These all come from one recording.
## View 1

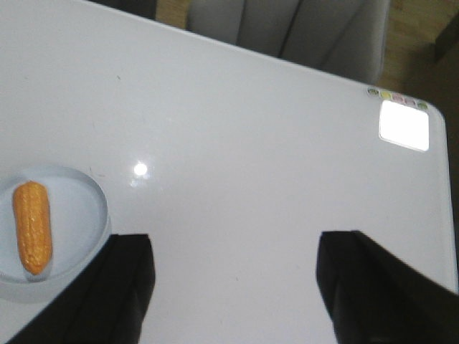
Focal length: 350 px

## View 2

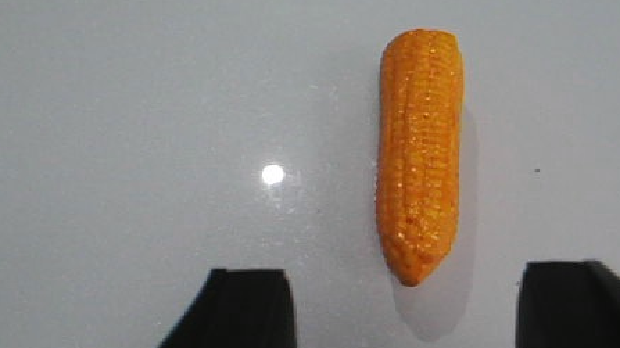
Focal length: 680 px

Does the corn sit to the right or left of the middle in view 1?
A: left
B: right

A

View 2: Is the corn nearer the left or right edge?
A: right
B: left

A

